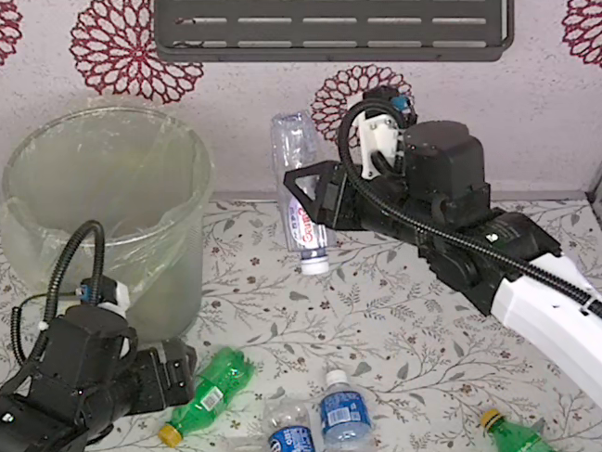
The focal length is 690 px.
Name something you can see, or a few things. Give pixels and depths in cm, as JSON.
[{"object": "Pocari bottle blue cap", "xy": [290, 438], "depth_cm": 88.0}]
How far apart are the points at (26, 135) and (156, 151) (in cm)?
17.5
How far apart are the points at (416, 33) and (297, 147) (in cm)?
29.2
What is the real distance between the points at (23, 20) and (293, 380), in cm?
66.0
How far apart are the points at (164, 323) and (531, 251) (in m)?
0.590
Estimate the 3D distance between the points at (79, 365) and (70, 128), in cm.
46.7
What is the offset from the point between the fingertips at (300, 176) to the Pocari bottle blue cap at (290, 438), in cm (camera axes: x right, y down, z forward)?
-0.4, 32.1, 10.1
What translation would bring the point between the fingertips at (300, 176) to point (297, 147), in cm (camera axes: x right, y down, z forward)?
-0.1, -3.8, 2.5
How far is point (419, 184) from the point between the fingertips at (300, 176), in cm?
19.5
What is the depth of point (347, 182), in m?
0.680
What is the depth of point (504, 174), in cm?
126.2
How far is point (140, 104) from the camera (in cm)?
94.6
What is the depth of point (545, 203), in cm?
123.9
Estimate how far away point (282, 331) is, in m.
1.059
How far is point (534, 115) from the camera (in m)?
1.163
